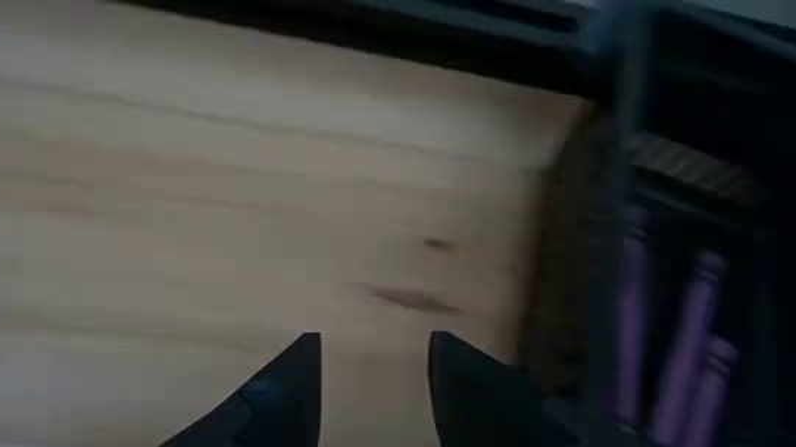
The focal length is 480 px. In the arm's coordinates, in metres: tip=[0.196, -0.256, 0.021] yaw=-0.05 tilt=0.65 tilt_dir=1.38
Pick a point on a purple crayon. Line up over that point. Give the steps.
Purple crayon: pixel (684, 360)
Going straight down, the gripper lands at: (359, 359)
Offset right in the picture ~ 0.106 m
Offset up in the picture ~ 0.001 m
Picture right, in the arm's axes = (cos(yaw), sin(yaw)) = (cos(-0.05), sin(-0.05)) = (0.999, -0.050)
Picture up, in the arm's axes = (-sin(yaw), cos(yaw)) = (0.050, 0.999)
Move = offset right * picture right + offset up * picture up = 0.106 * (0.999, -0.050) + 0.001 * (0.050, 0.999) = (0.106, -0.004) m
Goal = tip + move = (0.196, -0.256) + (0.106, -0.004) = (0.302, -0.260) m
Length of the move = sqrt(0.106**2 + (-0.004)**2) = 0.106 m
Already lined up (within 0.02 m)? 0.106 >= 0.02, so no
